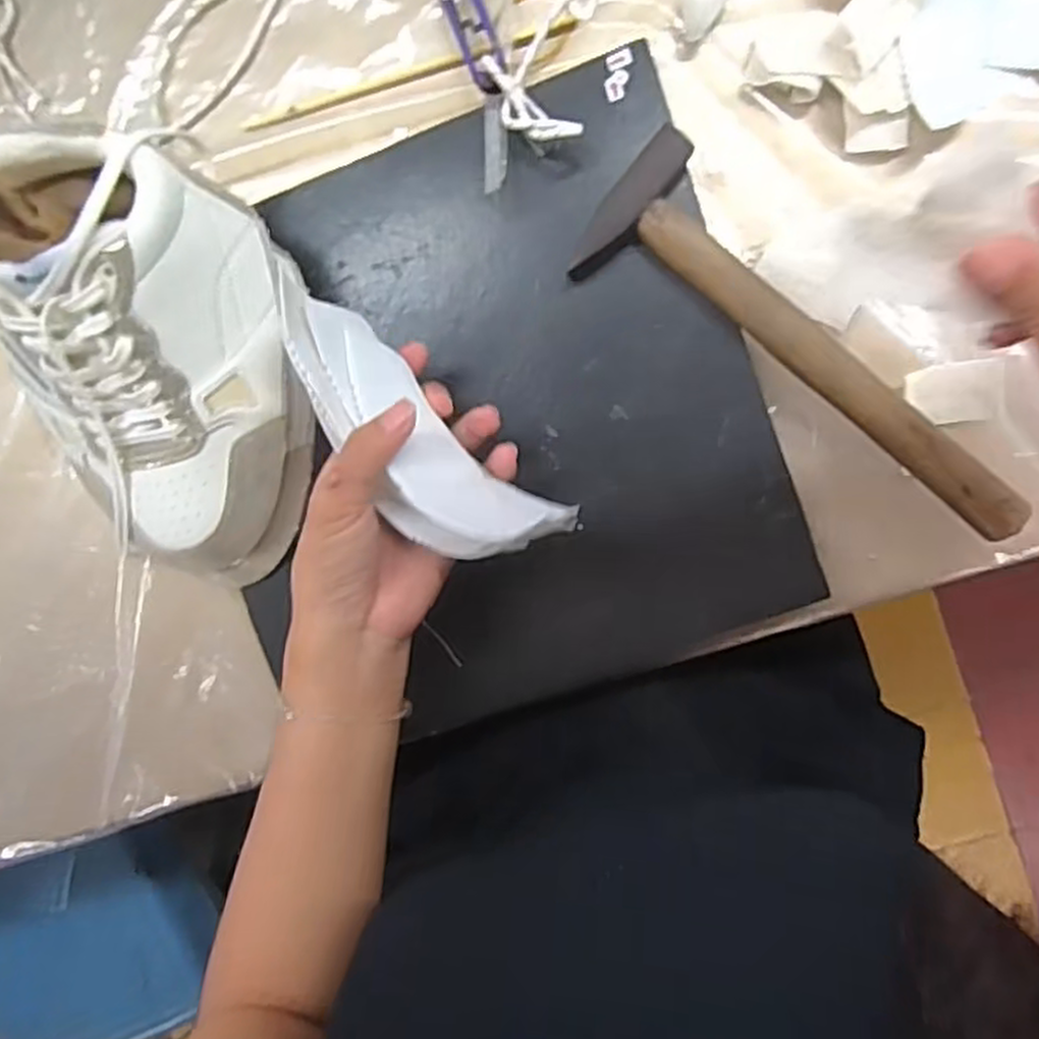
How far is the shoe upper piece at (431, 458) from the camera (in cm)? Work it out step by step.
Edge pixels: (269, 255), (576, 528)
Actual span parallel to the image plane ≈ 18.1 cm
Span in the image = √((576 - 269)² + (528 - 255)²) = 411 px
Focal length ≈ 780 px
Distance = focal length · actual span / span in the image = 780 · 18.1 / 411 = 34.4 cm
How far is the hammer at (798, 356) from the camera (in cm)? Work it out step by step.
Edge pixels: (582, 235), (1029, 513)
Actual span parallel to the image plane ≈ 25.8 cm
Span in the image = √((1029 - 582)² + (513 - 235)²) = 526 px
Distance = focal length · actual span / span in the image = 780 · 25.8 / 526 = 38.3 cm
